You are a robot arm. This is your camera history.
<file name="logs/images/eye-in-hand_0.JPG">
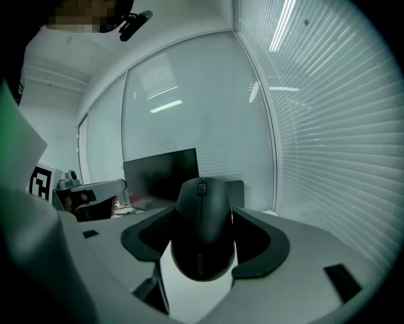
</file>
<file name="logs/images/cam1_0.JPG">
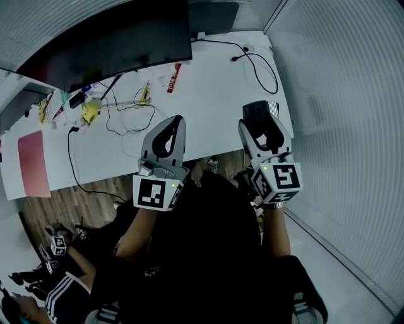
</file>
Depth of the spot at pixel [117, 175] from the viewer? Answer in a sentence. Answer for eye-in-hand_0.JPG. Measured from the camera, the spot at pixel [117, 175] is 0.843 m away.
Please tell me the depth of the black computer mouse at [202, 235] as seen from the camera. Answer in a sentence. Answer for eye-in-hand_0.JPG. The camera sees the black computer mouse at [202, 235] at a depth of 0.079 m.
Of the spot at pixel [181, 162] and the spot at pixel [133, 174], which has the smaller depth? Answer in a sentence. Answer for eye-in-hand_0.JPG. In the comparison between the spot at pixel [181, 162] and the spot at pixel [133, 174], the closer to the camera is the spot at pixel [181, 162].
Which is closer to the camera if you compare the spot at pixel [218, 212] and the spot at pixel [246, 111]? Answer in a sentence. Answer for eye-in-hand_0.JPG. Between the spot at pixel [218, 212] and the spot at pixel [246, 111], the one more in the foreground is the spot at pixel [218, 212].
